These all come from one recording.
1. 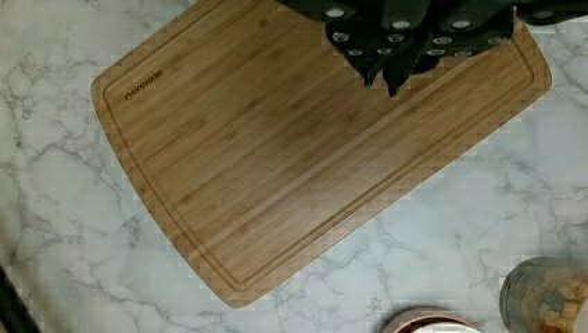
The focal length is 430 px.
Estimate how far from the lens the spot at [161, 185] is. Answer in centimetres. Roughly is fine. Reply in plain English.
The z-distance from the camera to the spot at [161, 185] is 45 centimetres.

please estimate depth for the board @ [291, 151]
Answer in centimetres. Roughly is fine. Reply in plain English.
In this image, the depth of the board @ [291, 151] is roughly 45 centimetres.

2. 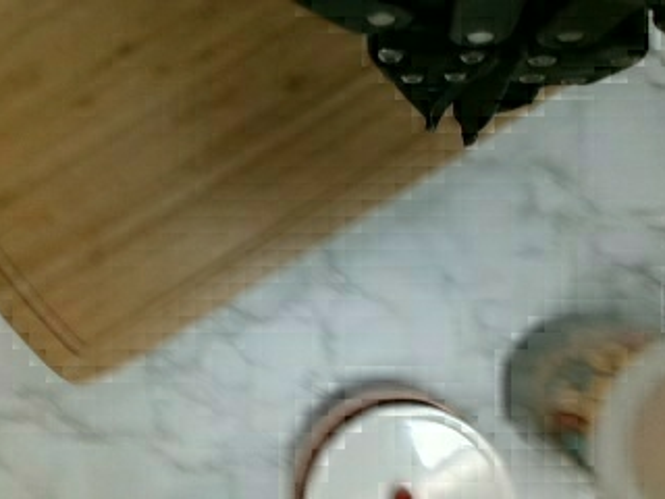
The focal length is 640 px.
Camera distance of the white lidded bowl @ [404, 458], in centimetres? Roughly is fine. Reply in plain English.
The estimated depth of the white lidded bowl @ [404, 458] from the camera is 36 centimetres.

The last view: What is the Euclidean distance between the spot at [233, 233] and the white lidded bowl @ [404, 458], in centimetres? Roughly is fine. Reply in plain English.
The Euclidean distance from the spot at [233, 233] to the white lidded bowl @ [404, 458] measures 17 centimetres.

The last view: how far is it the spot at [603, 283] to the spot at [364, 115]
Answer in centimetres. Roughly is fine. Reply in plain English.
The direct distance between the spot at [603, 283] and the spot at [364, 115] works out to 19 centimetres.

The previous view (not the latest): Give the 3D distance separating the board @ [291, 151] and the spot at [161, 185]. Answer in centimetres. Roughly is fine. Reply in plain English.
The straight-line distance between the board @ [291, 151] and the spot at [161, 185] is 14 centimetres.

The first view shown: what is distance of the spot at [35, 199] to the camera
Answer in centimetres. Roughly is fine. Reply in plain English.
The spot at [35, 199] is at a depth of 48 centimetres.

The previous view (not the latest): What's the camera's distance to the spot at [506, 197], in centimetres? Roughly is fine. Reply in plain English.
The spot at [506, 197] appears at a camera distance of 44 centimetres.

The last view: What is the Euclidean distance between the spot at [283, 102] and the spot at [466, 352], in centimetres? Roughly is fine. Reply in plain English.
Taking depth into account, the spot at [283, 102] and the spot at [466, 352] are 20 centimetres apart.

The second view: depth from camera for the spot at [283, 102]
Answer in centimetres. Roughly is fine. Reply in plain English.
Seen from the camera, the spot at [283, 102] lies at a depth of 40 centimetres.

